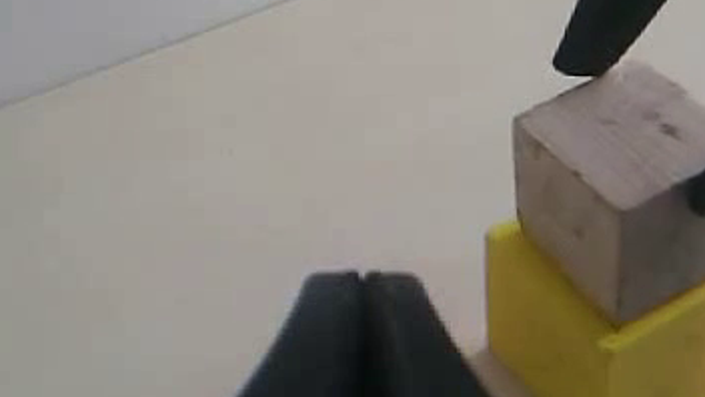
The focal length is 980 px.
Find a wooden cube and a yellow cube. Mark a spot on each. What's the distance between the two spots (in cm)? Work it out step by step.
Wooden cube: pixel (607, 153), depth ≈ 28.4 cm
Yellow cube: pixel (615, 383), depth ≈ 30.2 cm
Offset across the image ≈ 7.2 cm
Depth offset = 30.2 − 28.4 = 1.8 cm
Distance = √(offset across the image² + depth offset²) = √(7.2² + 1.8²) = 7.4 cm
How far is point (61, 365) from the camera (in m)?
0.482
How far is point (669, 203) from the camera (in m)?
0.276
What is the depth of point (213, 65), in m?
0.672
